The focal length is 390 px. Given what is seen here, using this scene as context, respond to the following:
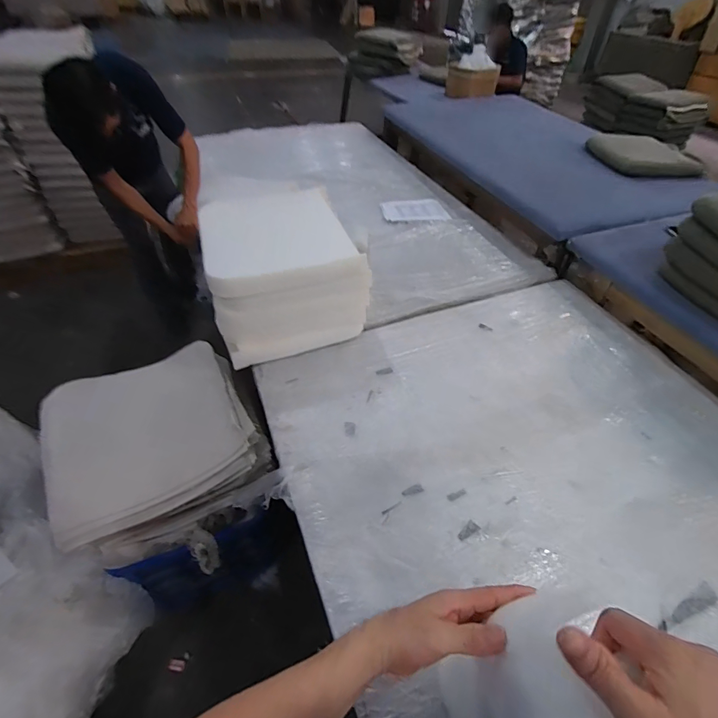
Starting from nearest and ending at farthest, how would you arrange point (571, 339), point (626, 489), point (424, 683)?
point (424, 683) < point (626, 489) < point (571, 339)

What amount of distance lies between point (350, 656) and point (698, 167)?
2.29m

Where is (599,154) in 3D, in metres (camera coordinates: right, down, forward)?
(1.180, -1.004, 1.901)

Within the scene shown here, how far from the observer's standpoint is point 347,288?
1.09 m

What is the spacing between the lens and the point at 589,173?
185.7 centimetres

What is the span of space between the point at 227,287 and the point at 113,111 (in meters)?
0.81

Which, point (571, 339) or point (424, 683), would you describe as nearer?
point (424, 683)

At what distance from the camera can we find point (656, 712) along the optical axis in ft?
0.78

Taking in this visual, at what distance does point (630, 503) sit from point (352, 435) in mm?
657

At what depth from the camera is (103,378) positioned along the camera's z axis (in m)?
1.14

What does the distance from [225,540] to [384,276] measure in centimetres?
98.8

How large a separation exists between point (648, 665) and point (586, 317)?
49.15 inches

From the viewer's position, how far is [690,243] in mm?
1160

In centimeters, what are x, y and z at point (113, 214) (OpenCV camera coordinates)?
(-106.5, -62.7, 168.2)

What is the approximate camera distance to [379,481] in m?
0.91

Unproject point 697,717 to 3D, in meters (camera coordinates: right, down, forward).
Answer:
(0.205, 0.217, 0.234)

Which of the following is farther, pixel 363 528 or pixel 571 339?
pixel 571 339

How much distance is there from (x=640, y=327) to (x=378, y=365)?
982 mm

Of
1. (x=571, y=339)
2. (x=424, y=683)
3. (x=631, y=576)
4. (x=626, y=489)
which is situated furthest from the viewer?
(x=571, y=339)

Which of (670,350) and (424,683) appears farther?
(670,350)

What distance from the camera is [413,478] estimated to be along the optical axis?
917mm

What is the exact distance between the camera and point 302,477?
909 mm

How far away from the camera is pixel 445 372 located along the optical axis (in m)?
1.14
